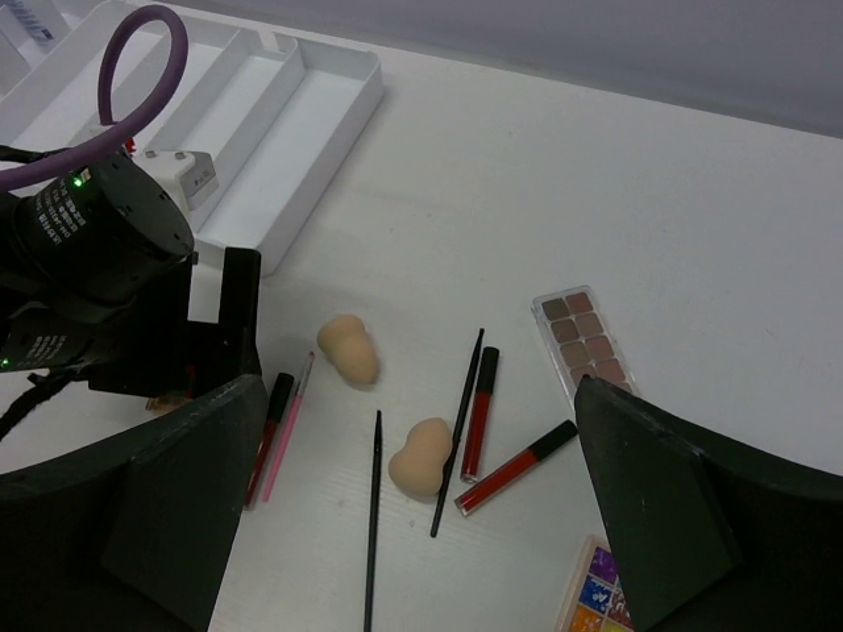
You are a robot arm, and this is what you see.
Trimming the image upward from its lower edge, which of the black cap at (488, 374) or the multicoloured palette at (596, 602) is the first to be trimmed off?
the multicoloured palette
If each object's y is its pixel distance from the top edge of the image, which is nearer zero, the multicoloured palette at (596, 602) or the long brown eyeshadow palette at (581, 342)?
the long brown eyeshadow palette
